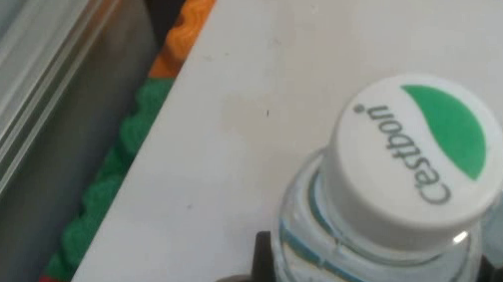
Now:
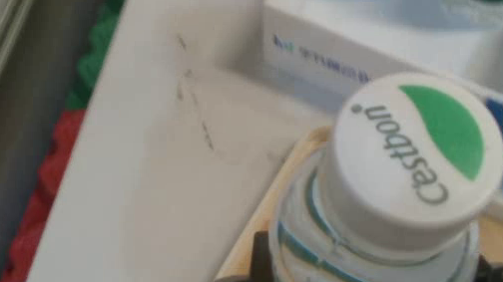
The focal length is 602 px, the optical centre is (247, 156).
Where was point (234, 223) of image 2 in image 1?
out of view
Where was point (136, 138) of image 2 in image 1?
out of view
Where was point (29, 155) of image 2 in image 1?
out of view
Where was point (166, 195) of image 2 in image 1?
out of view
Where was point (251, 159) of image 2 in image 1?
out of view
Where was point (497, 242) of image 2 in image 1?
out of view
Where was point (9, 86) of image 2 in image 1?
out of view
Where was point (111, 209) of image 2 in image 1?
out of view
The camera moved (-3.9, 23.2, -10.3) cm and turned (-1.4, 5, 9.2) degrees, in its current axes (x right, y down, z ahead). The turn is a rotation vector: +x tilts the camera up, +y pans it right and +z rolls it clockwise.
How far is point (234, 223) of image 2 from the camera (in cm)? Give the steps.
Match in image 1: out of view, so can't triangulate
Depth ≈ 46.8 cm
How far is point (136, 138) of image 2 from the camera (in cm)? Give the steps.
Match in image 1: out of view, so can't triangulate
Depth ≈ 50.6 cm
